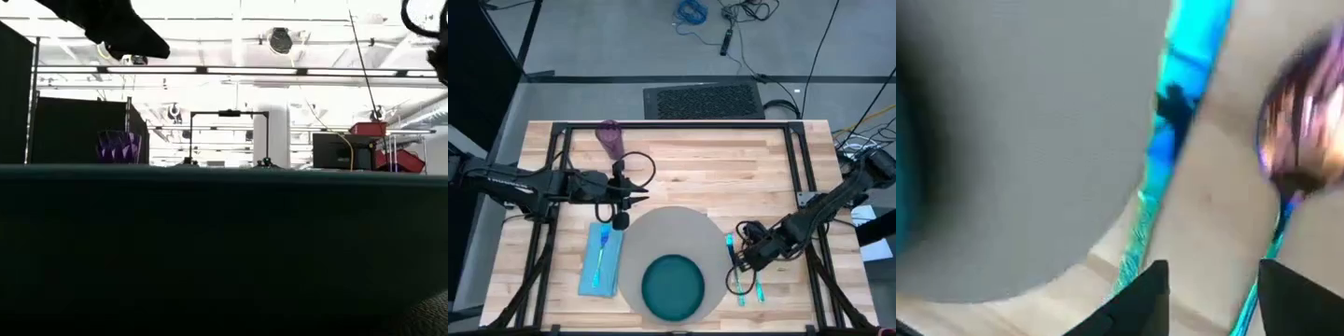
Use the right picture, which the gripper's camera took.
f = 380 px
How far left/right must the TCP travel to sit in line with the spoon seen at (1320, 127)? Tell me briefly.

4.3 cm to the right.

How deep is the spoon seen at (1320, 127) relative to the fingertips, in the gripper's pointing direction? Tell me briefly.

Approx. 4.6 cm.

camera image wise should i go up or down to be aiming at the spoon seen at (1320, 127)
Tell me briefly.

Up, in the camera frame.

